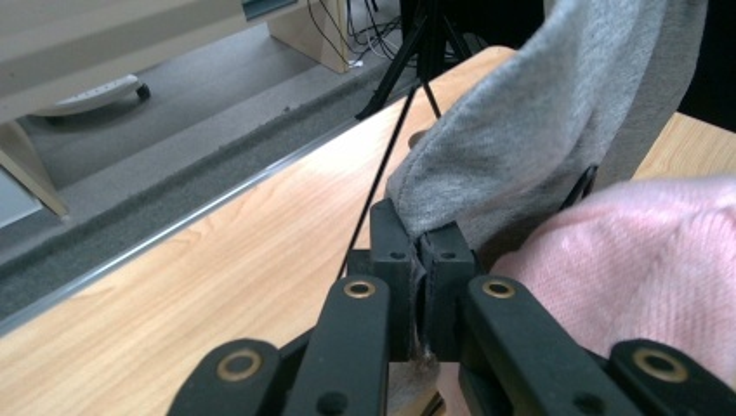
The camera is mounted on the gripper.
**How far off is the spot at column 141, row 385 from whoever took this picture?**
I'd say 26.9 centimeters.

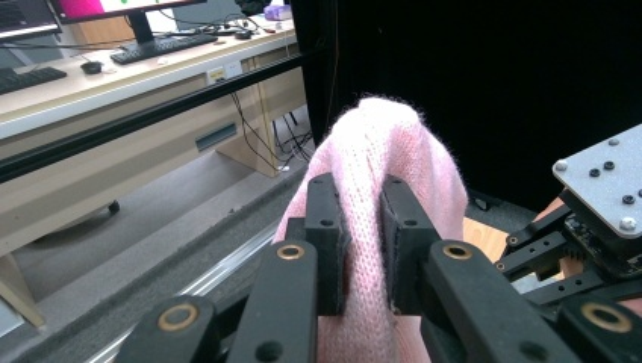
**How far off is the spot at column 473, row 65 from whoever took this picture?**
I'd say 122.9 centimeters.

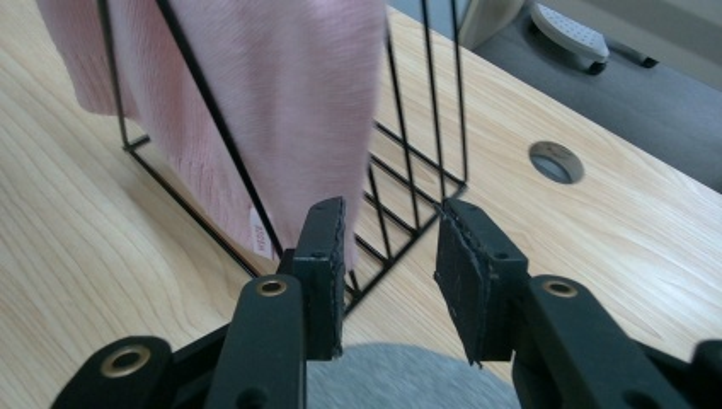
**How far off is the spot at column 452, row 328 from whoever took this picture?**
I'd say 21.8 centimeters.

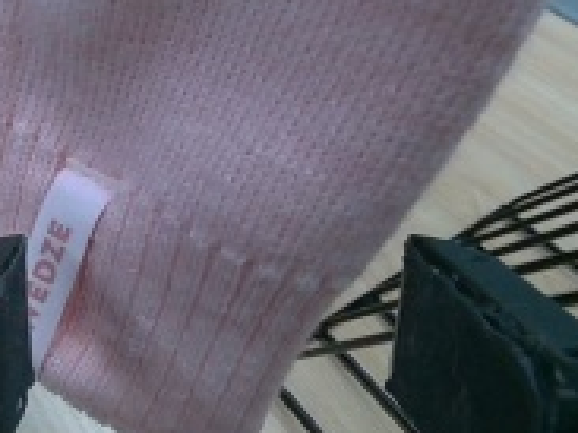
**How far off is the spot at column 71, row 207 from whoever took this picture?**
I'd say 13.0 centimeters.

